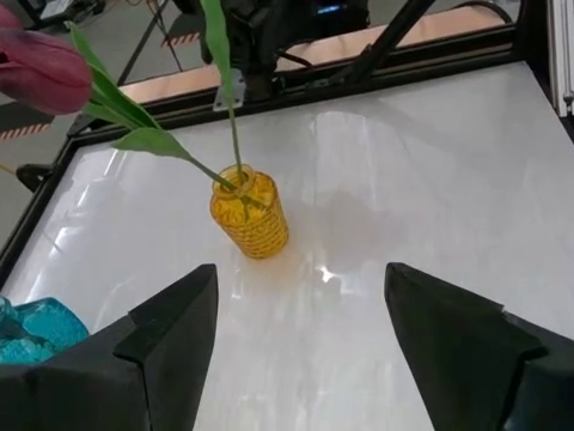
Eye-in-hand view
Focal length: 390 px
1. Which is at less depth: the point at (129, 41) or the point at (330, 360)?
The point at (330, 360), I think.
2. Distance of the point at (83, 228) from the lens?
About 55.5 centimeters.
3. Work out how far the point at (184, 220) is from the camera's viewpoint.
51.2 centimeters or so.
4. Can you tell how far the point at (147, 399) is from the camera?
The depth is 6.1 centimeters.
5. I need the depth offset of the point at (547, 201) relative to the point at (30, 345), please.
Depth difference is 6.3 centimeters.
6. Next, the distance between the point at (83, 228) and the point at (184, 220).
About 17.1 centimeters, straight-line.
